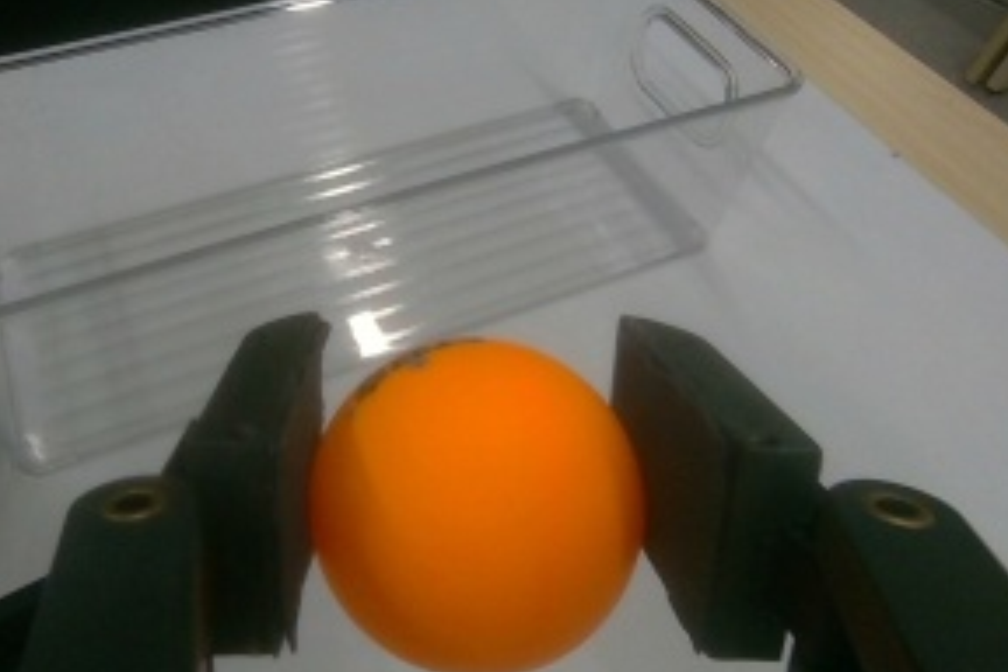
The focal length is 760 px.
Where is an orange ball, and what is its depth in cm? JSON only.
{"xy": [477, 498], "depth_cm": 6.6}
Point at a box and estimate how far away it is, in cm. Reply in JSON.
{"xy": [397, 155], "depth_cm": 31.1}
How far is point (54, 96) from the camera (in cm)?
23.8
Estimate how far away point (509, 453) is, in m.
0.067
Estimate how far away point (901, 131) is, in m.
0.360
